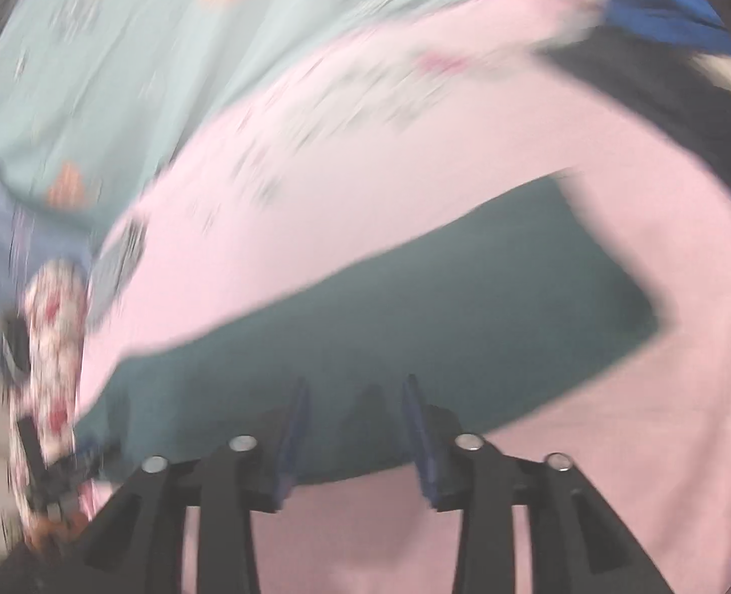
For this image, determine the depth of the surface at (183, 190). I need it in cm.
about 48 cm
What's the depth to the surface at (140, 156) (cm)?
about 49 cm
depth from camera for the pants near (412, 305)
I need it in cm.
about 18 cm
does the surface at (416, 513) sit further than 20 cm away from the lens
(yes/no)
no
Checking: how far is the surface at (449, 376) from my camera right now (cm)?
about 15 cm
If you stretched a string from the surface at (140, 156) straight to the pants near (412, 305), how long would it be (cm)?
about 68 cm
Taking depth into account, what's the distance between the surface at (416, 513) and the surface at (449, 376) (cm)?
about 8 cm
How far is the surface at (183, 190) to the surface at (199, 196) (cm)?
about 9 cm
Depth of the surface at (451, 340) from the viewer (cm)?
about 16 cm
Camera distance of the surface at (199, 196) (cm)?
about 43 cm
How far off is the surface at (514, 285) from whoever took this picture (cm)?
about 16 cm
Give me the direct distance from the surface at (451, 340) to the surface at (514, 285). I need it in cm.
about 5 cm
